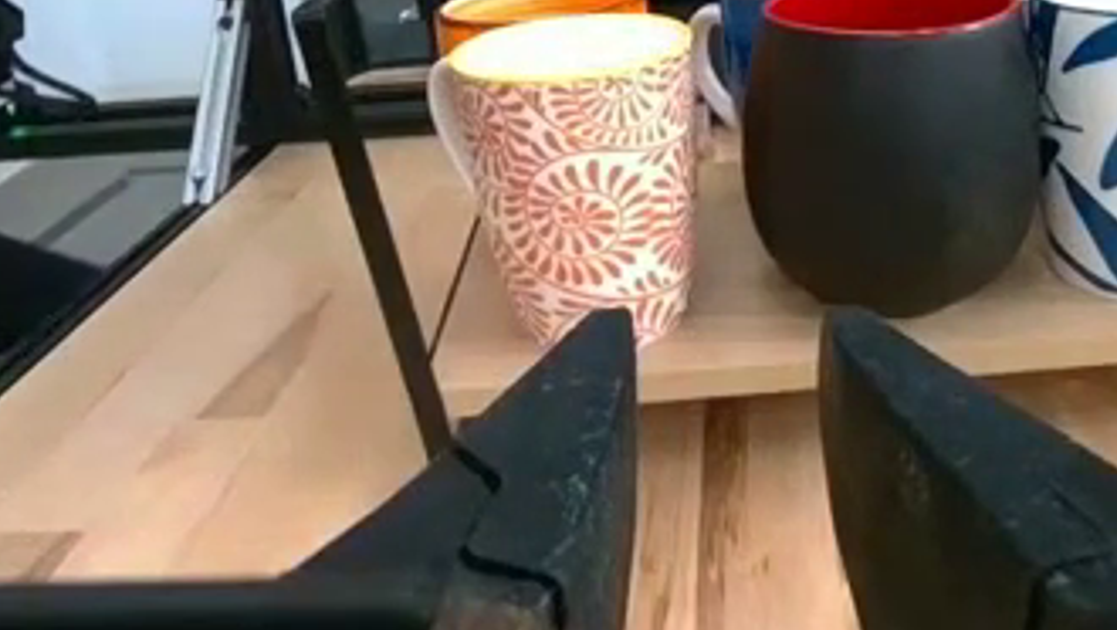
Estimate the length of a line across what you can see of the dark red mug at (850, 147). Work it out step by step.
True size ~ 9.6 cm
Endpoints: (747, 153), (1035, 139)
Apparent size = sqrt((1035 - 747)**2 + (153 - 139)**2) = 288 px
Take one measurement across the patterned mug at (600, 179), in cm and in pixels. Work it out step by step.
True size ~ 7.7 cm
Endpoints: (465, 179), (692, 179)
Apparent size = 692 - 465 = 227 px
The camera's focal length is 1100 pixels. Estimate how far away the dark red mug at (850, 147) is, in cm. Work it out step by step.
Distance from the camera = focal length * true size / apparent size = 1100 * 9.6 / 288 = 36.7 cm
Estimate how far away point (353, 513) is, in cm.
39.0
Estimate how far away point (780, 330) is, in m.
0.395
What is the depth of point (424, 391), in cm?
37.9
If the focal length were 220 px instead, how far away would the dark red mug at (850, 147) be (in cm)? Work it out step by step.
Distance from the camera = focal length * true size / apparent size = 220 * 9.6 / 288 = 7.3 cm
